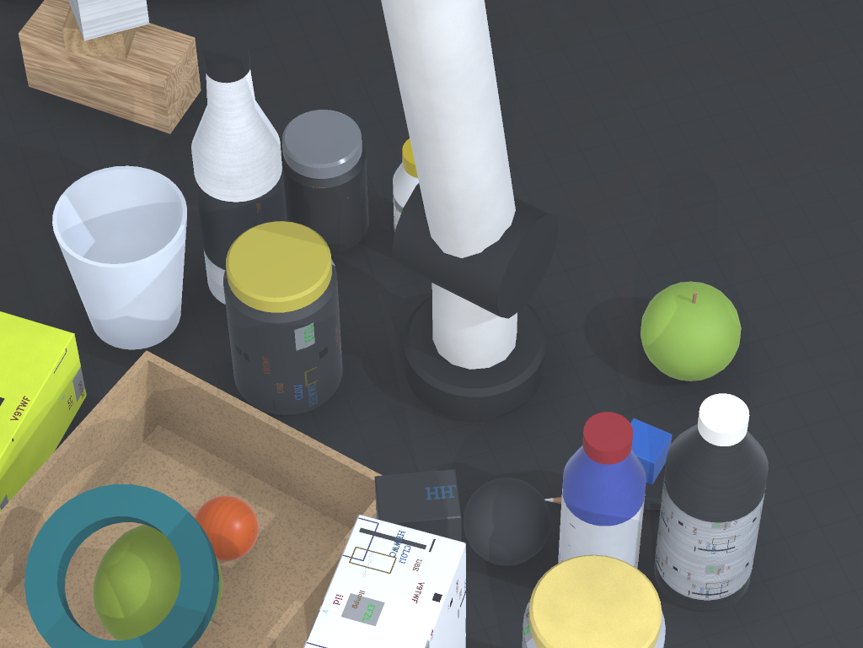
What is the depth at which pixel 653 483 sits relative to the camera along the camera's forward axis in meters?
1.664

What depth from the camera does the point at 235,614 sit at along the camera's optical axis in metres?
1.600

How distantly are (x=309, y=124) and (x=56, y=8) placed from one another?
0.257 meters

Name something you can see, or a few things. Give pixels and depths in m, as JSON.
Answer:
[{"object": "bottle", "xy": [233, 156], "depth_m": 1.645}, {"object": "ball", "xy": [228, 526], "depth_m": 1.596}]

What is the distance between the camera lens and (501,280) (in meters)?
1.577

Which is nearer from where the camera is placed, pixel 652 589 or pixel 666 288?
pixel 652 589

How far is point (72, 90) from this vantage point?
6.172 feet

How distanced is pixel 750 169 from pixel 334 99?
12.57 inches

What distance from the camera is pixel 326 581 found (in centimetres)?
153.9

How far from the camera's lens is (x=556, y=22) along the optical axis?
194.0 cm

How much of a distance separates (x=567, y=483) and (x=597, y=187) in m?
0.364

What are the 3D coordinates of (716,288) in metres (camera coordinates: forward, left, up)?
(1.771, -0.204, 0.026)

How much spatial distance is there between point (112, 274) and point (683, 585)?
43.0 cm

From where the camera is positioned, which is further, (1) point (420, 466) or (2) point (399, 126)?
(2) point (399, 126)

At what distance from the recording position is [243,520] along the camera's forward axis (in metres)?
1.601

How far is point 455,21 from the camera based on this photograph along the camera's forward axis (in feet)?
4.515

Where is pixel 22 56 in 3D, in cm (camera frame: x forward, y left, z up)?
(192.1, 31.7, 20.6)

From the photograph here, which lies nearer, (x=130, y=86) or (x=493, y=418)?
(x=493, y=418)
